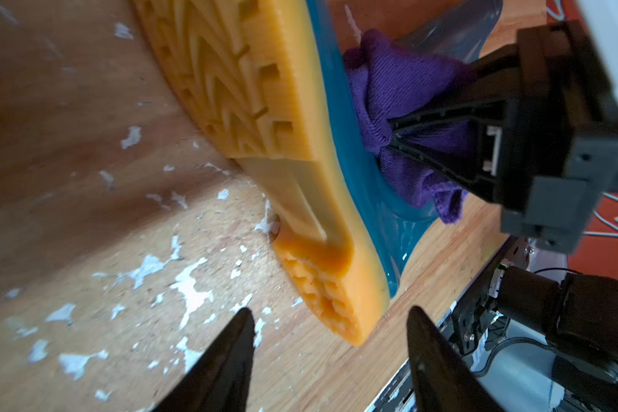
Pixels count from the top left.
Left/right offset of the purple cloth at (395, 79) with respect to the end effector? right 1.4in
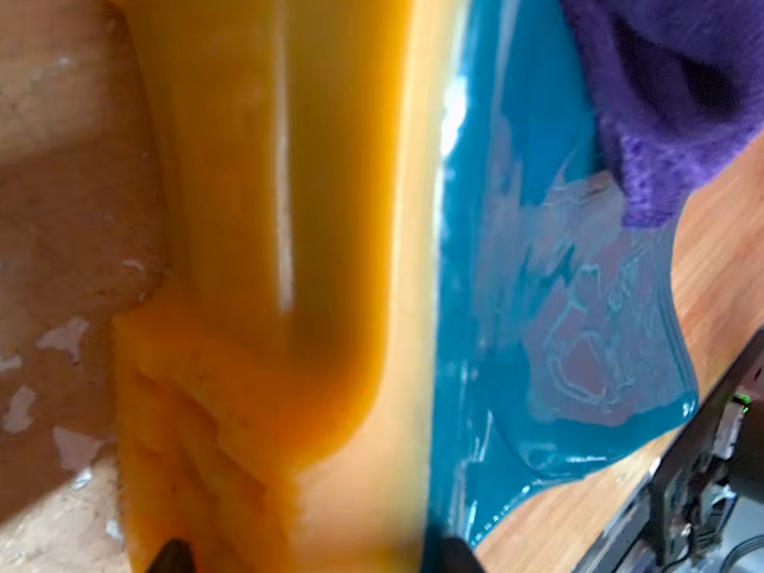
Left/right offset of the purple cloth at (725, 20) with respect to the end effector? right 3.3in
